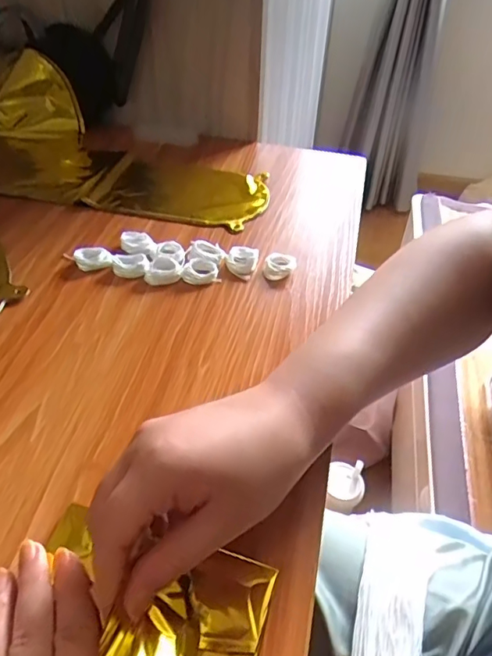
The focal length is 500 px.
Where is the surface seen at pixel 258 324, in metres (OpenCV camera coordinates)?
(0.010, -0.003, 0.407)

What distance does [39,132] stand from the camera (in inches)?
25.89

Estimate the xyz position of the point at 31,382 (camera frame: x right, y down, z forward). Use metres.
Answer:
(-0.153, 0.039, 0.360)

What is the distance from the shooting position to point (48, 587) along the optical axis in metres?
0.25

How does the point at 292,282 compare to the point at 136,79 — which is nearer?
the point at 292,282

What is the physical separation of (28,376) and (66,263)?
0.432 feet

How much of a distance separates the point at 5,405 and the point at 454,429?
666 millimetres

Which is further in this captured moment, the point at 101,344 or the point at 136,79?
the point at 136,79

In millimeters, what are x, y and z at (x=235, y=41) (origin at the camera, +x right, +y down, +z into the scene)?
(-12, -326, 573)

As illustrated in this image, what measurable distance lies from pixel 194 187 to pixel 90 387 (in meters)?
0.29

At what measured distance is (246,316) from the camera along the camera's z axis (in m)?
0.41

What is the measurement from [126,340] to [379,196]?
1.89 m

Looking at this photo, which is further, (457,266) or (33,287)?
(33,287)

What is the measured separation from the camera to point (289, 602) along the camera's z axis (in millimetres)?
263

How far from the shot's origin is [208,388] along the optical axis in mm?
365

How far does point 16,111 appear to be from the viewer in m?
0.65

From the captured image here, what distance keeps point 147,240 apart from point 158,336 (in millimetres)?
121

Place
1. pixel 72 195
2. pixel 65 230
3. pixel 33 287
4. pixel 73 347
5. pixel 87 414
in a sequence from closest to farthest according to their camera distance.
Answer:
pixel 87 414, pixel 73 347, pixel 33 287, pixel 65 230, pixel 72 195

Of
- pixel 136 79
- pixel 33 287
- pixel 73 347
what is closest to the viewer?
pixel 73 347

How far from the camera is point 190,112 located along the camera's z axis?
64.4 cm

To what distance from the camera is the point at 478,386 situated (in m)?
0.86

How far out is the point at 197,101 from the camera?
63.1 centimetres

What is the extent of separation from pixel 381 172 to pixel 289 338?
5.891 ft
